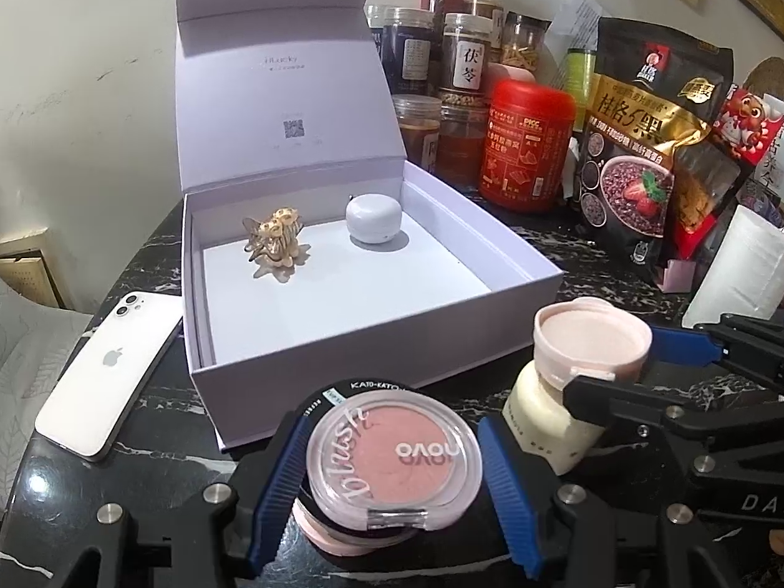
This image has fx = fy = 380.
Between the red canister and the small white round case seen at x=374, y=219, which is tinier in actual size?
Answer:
the small white round case
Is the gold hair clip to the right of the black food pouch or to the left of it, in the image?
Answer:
left
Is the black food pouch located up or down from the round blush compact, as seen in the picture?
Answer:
up
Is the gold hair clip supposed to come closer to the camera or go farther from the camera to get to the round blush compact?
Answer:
closer
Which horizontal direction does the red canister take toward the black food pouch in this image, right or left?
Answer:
right
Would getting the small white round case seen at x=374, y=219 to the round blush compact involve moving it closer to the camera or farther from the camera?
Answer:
closer
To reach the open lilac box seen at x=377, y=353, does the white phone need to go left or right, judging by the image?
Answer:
right
